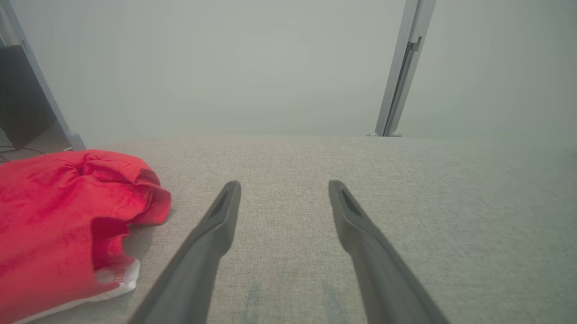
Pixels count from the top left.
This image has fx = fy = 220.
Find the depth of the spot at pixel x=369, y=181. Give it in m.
0.24 m

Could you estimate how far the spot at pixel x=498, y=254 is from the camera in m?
0.16 m

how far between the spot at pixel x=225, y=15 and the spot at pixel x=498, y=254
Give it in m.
0.62 m

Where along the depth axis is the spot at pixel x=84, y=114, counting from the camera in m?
0.62 m

